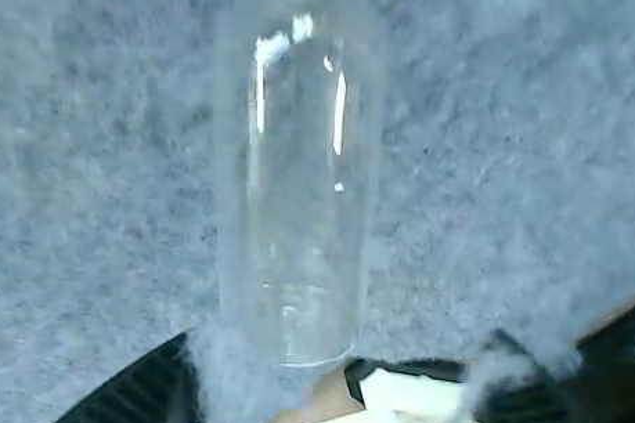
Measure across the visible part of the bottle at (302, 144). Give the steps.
Actual size ≈ 4.8 cm
Edges: (215, 144), (379, 144)
Size in pixels = 379 − 215 = 164 px
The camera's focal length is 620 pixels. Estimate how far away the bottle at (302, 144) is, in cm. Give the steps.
Depth = focal length × actual size / size in pixels = 620 × 4.8 / 164 = 18.1 cm
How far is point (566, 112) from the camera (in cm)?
17.4
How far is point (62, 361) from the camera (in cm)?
22.1
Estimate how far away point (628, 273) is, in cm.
19.6
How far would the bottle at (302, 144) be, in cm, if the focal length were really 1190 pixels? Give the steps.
Depth = focal length × actual size / size in pixels = 1190 × 4.8 / 164 = 34.8 cm
